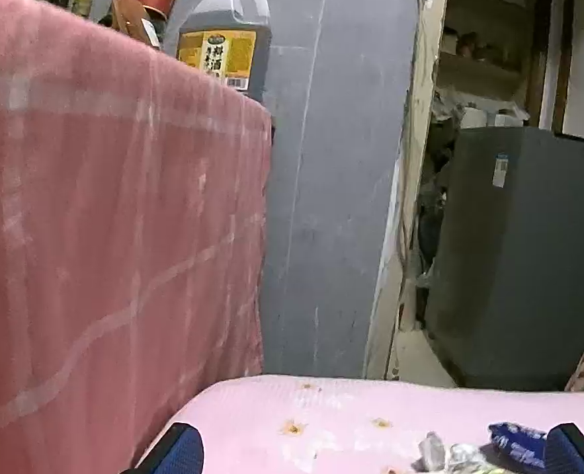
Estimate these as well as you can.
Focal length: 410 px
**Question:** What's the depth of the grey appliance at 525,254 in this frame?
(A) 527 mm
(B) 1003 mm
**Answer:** B

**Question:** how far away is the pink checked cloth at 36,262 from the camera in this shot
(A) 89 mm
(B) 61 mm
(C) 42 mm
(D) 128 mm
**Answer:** D

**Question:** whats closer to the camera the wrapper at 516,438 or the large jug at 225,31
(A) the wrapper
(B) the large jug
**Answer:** A

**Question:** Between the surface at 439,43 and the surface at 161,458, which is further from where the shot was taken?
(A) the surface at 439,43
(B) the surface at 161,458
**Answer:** A

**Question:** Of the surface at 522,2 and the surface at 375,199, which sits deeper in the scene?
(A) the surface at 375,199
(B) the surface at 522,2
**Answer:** B

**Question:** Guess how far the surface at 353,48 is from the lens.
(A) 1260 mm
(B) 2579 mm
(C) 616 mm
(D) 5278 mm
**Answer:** C

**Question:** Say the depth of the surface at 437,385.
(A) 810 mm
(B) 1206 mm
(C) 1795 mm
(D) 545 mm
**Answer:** B

